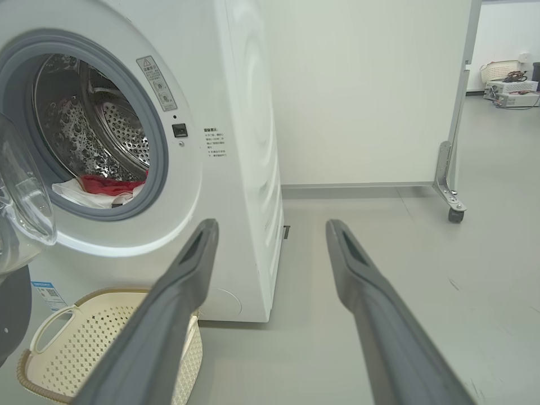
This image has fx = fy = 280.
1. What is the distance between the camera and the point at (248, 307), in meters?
0.559 meters.
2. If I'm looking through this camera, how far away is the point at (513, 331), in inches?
Approximately 20.2 inches.
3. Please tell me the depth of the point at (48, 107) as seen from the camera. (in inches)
I'd estimate 22.6 inches.
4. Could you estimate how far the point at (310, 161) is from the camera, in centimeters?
100.4 centimeters or so.
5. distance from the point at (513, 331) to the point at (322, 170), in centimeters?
They're about 68.0 centimeters apart.
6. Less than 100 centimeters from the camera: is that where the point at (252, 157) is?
Yep
